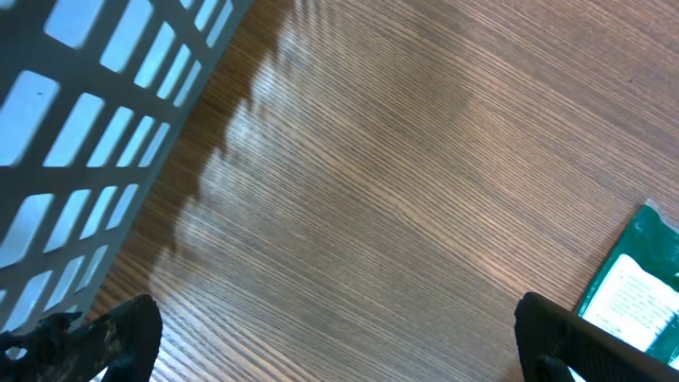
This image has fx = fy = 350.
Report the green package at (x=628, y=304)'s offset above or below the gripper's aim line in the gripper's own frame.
down 101 millimeters
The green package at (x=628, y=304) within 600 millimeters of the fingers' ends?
yes
